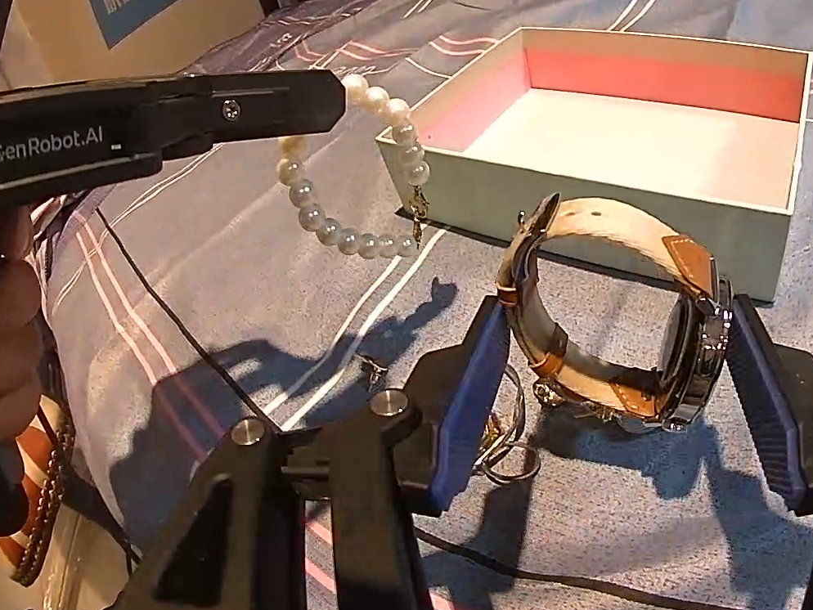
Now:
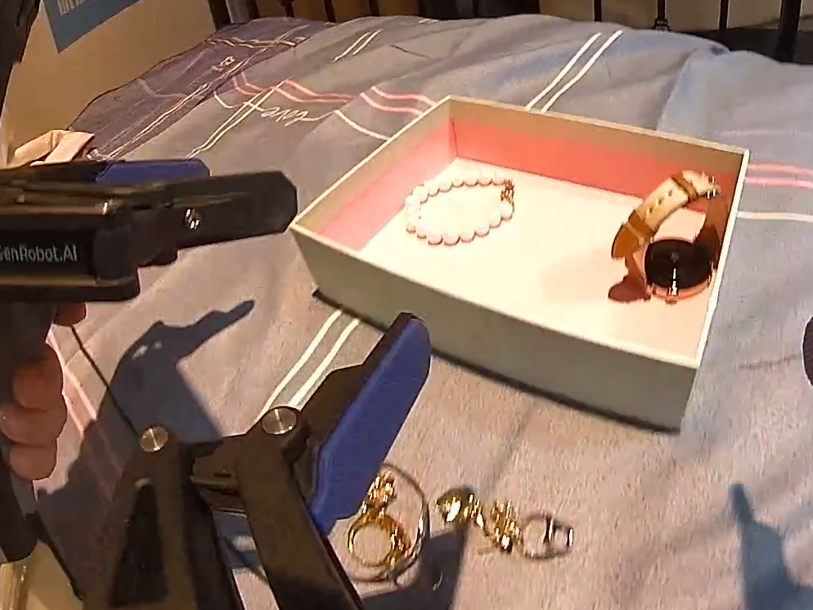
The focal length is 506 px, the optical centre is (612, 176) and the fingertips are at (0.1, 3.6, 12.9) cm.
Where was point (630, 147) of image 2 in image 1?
[700, 58]
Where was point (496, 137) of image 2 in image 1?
[570, 63]
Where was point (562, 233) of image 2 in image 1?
[642, 136]
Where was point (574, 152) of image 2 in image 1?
[648, 71]
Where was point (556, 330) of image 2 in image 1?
[648, 191]
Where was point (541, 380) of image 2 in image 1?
[633, 262]
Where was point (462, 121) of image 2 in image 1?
[535, 49]
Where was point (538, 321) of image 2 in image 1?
[630, 186]
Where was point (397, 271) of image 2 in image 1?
[480, 159]
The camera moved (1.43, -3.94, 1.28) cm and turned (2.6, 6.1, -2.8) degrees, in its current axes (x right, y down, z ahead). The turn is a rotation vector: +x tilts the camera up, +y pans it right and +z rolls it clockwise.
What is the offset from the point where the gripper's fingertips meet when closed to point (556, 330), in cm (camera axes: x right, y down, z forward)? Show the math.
Match in image 1: (648, 191)
Lens distortion: small
Without the rotation = (648, 191) rotated by (-2.6, -6.1, 2.8) degrees = (593, 214)
Shift in y = 214 - 330 = -116 px
Pixels from centre = 214 - 176 = 38 px
Depth = (focal length * move down - pixels from centre * move ahead) / shift = (506 * (-3.94) - 38 * 1.28) / (-116) = (-1993.64 - 48.64) / (-116) = -2042.28 / (-116) = 17.6 cm
Right of the camera ~ -2.0 cm
Down from the camera ~ 5.6 cm
Offset = (right, down, depth) - fingertips = (-2.0, 5.6, 17.6) - (0.1, 3.6, 12.9) = (-2.1, 2.0, 4.7) cm
Between the fingers? no
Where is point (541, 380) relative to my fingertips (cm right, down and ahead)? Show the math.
Match in image 1: (633, 262)
Lens distortion: too large to triangulate
Depth ~ 19.2 cm
Right of the camera ~ -2.9 cm
Down from the camera ~ 8.3 cm
Offset = (right, down, depth) - fingertips = (-2.9, 8.3, 19.2) - (0.1, 3.6, 12.9) = (-3.0, 4.7, 6.3) cm
Between the fingers? no
